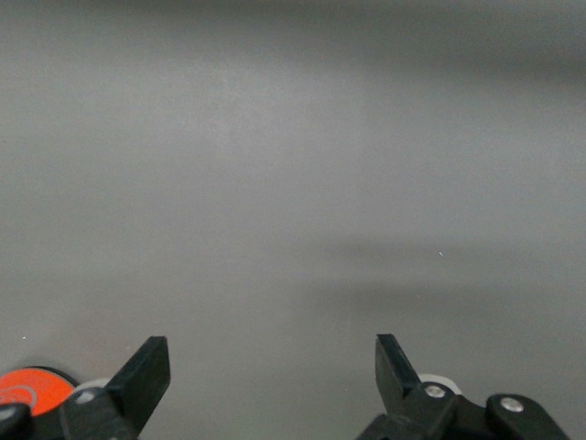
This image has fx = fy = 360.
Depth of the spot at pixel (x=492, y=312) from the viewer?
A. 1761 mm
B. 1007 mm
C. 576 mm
C. 576 mm
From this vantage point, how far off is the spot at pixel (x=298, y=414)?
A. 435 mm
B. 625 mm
B. 625 mm
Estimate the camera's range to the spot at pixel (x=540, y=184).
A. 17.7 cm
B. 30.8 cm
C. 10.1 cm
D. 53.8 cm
D. 53.8 cm
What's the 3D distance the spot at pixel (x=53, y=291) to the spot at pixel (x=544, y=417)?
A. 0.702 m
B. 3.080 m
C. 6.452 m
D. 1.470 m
A. 0.702 m
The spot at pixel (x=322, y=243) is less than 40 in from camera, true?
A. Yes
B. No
A. Yes
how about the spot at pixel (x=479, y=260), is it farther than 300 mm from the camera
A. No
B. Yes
B. Yes
